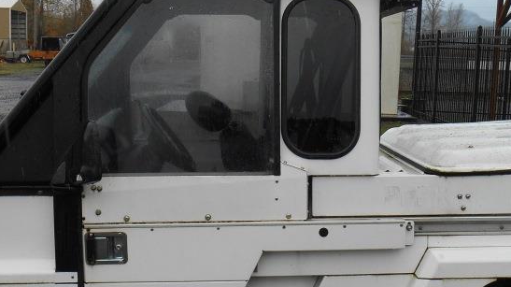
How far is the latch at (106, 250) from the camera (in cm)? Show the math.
Edge pixels: (84, 248), (127, 248)
Real span ≈ 15.1 cm
Span in the image = 127 − 84 = 43 px
Focal length ≈ 720 px
Distance = focal length × real span / span in the image = 720 × 15.1 / 43 = 252.8 cm
